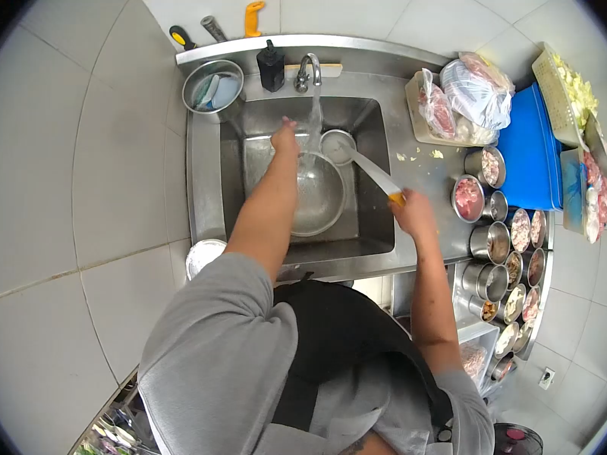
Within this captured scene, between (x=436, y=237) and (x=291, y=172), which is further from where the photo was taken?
(x=291, y=172)

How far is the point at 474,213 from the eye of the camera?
0.675 metres

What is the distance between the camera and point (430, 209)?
0.435m

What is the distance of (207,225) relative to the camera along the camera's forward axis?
0.636 m

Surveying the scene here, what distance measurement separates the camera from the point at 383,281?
1.545 m

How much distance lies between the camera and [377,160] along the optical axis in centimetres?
74.3

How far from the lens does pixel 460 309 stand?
2.276 ft

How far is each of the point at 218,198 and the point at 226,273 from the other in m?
0.429

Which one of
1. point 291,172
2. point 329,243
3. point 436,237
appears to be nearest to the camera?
point 436,237

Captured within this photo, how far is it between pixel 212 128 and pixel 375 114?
1.713ft

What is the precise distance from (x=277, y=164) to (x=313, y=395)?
45.4 cm

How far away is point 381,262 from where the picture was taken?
68.7cm

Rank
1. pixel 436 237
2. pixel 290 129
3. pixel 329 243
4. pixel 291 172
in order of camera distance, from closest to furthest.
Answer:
pixel 436 237 → pixel 291 172 → pixel 290 129 → pixel 329 243

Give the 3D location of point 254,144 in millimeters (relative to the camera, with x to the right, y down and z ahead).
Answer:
(-215, -363, 956)

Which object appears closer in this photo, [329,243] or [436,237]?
[436,237]

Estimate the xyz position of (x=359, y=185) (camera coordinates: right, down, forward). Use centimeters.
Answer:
(24.9, -18.9, 102.2)

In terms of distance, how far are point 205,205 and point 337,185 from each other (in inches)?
19.44

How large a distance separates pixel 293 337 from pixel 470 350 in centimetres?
82.8

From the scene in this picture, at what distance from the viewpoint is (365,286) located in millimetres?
1501

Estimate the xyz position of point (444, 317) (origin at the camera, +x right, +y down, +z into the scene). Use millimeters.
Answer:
(278, 175, 373)

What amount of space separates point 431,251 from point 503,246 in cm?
62.3

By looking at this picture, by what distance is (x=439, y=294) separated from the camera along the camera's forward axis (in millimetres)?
389
